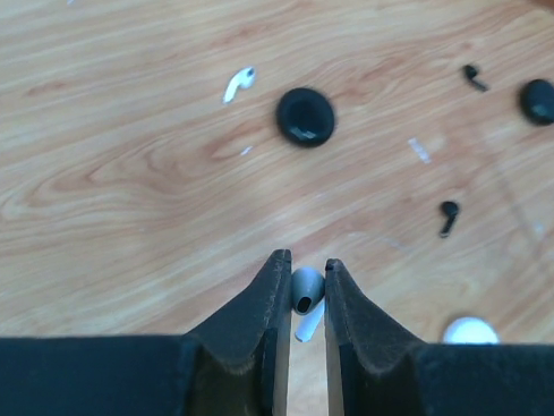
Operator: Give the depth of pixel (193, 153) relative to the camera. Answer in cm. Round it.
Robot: ~33cm
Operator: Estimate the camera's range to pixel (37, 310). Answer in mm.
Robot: ~281mm
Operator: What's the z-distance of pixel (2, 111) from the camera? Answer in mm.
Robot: ~299mm
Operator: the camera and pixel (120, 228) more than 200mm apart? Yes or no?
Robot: yes
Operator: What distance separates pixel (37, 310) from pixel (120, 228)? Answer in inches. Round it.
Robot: ~3in
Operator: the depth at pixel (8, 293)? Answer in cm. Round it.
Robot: ~28cm
